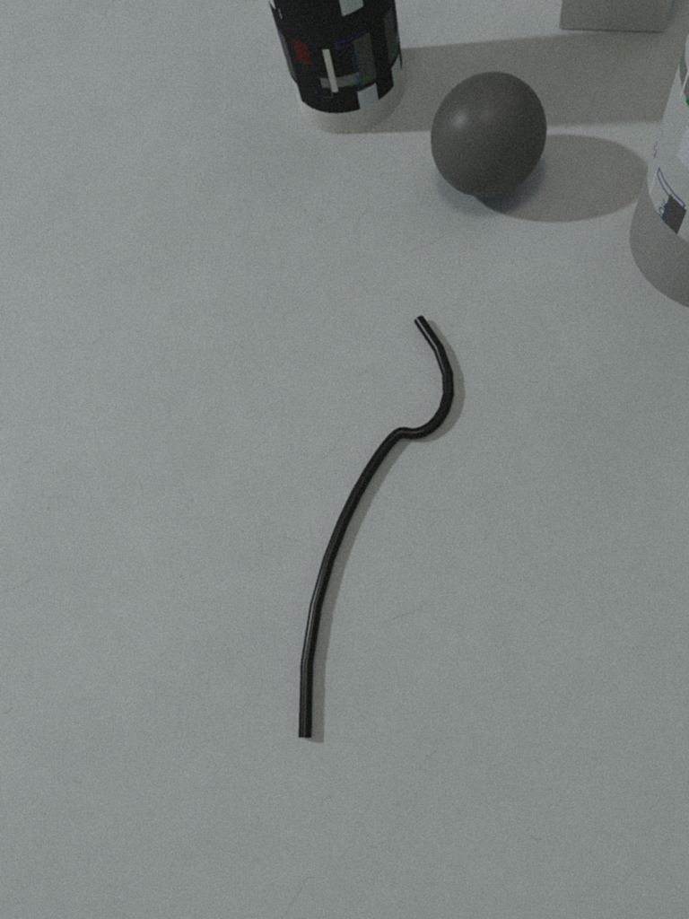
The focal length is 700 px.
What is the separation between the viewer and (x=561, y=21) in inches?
15.60

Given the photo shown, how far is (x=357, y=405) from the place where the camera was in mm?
340

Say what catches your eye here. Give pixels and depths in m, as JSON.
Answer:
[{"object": "ball", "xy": [488, 134], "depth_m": 0.322}]

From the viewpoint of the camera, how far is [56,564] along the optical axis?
339 millimetres

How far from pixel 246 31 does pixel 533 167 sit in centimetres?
23.0

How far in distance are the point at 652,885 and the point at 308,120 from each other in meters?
0.409

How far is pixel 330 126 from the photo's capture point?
1.313 ft

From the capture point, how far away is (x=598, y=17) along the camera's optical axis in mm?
388

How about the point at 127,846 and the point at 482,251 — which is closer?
the point at 127,846

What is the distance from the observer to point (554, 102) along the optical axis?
0.383 m

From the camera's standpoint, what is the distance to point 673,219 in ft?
0.962

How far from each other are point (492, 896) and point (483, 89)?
1.114ft

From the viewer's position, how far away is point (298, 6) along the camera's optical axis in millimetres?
333

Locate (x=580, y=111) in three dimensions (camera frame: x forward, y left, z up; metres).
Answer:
(0.378, -0.128, 0.189)

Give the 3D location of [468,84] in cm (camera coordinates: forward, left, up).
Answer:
(32.7, -5.8, 17.6)

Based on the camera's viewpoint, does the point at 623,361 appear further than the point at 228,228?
No

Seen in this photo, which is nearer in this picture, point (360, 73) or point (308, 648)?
point (308, 648)

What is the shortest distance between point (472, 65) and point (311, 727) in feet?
1.209
